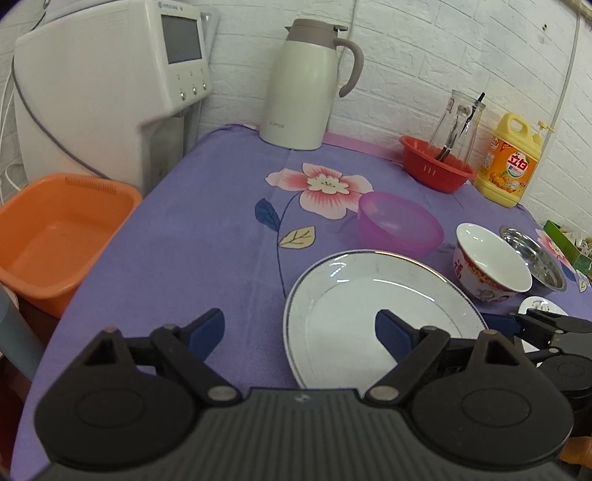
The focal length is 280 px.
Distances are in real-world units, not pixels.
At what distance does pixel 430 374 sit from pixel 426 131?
0.662m

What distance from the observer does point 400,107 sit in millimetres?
559

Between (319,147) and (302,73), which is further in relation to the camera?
(319,147)

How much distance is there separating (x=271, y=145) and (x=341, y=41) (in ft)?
0.784

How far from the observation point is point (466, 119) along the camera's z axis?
434 millimetres

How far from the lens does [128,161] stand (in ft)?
1.312

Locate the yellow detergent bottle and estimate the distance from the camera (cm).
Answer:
(507, 162), 51.4 cm

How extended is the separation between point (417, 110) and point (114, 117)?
63.4cm

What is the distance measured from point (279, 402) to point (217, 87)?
64.8 centimetres

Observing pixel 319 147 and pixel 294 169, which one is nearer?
pixel 294 169

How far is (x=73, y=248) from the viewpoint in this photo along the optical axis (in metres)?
0.386

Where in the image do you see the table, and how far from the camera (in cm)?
(207, 236), 25.1 cm

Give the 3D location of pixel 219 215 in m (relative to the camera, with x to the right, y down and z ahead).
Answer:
(-0.091, -0.032, 0.281)

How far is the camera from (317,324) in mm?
192

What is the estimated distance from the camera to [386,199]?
31.3cm

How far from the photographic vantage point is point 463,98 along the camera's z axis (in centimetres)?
40.2

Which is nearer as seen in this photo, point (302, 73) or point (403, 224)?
point (403, 224)

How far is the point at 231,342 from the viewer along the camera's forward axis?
175 millimetres

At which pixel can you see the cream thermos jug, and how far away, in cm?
(303, 85), 42.3 cm

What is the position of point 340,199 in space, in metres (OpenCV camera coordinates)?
(0.048, -0.061, 0.365)
